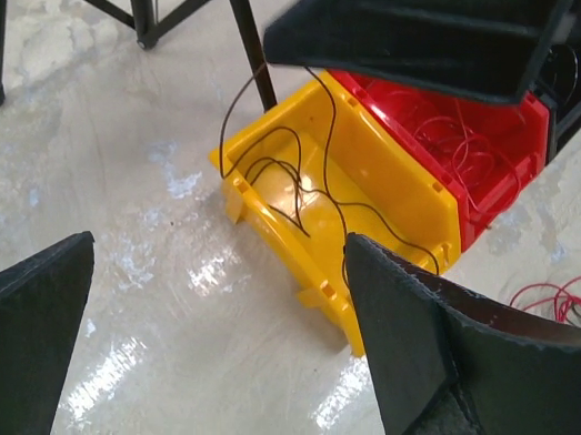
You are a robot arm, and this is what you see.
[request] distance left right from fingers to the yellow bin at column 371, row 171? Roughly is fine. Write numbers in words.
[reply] One hundred sixteen millimetres right.
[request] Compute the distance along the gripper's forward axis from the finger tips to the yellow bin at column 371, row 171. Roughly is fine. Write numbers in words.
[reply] One hundred fifty-seven millimetres.
